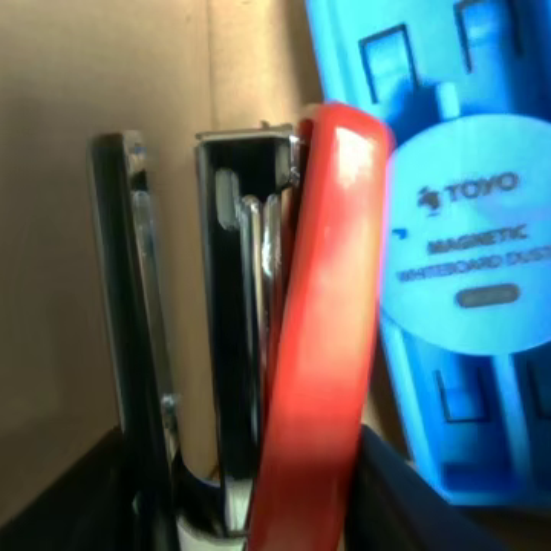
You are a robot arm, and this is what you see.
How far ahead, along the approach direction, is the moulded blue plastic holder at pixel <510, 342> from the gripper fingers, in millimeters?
20 mm.
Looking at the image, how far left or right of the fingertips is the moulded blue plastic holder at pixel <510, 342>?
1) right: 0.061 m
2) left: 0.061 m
1
